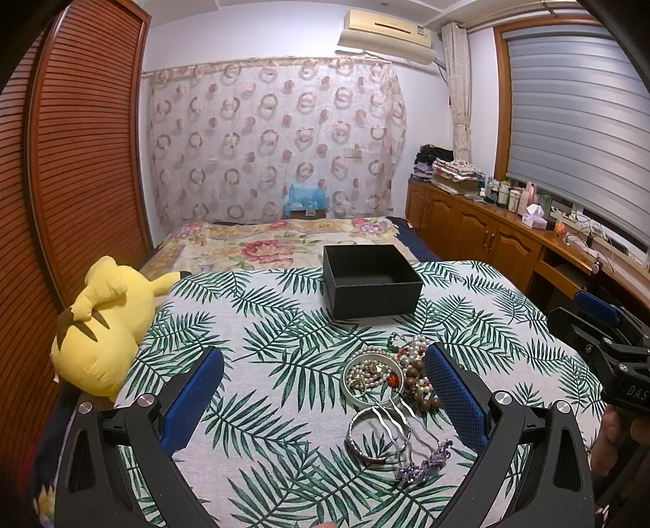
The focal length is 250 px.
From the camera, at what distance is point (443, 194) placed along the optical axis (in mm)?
1742

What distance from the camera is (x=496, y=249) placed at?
126.3 centimetres

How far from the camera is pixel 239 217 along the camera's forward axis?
2.118 m

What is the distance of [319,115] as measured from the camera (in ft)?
5.935

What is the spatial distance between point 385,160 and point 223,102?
1.522 meters

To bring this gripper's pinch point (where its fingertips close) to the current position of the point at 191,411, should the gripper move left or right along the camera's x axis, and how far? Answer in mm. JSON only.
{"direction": "left", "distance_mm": 48}

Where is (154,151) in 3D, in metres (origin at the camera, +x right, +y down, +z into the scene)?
(-1.507, -1.107, 1.624)

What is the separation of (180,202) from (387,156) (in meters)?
1.931

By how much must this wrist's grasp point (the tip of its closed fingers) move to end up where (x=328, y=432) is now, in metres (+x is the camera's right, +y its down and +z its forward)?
(0.003, 0.114, 0.075)

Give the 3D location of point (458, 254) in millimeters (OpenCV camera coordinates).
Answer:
(980, -159, 1657)

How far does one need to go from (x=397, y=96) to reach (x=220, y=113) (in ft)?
5.112

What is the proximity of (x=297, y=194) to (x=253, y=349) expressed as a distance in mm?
1976

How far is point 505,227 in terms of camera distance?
117.5cm

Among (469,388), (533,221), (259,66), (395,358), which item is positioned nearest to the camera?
(469,388)

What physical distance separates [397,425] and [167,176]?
2.387m

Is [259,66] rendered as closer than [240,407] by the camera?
No

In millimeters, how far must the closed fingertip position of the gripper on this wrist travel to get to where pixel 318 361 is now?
168

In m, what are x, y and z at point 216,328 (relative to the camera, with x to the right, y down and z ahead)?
(-0.152, 0.073, 0.321)

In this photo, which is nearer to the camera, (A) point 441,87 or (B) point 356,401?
(B) point 356,401

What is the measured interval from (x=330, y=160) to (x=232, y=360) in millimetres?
2086

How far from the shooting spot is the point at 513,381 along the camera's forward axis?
0.777ft

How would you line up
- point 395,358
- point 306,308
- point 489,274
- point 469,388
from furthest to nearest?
point 489,274
point 306,308
point 395,358
point 469,388

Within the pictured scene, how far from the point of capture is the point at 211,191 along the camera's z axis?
1939 millimetres

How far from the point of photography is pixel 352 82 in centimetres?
168.0

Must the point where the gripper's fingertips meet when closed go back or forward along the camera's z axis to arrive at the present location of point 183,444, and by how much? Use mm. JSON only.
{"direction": "back", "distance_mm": 70}

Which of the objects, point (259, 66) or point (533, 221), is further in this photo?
point (259, 66)

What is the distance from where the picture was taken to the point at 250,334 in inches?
12.48
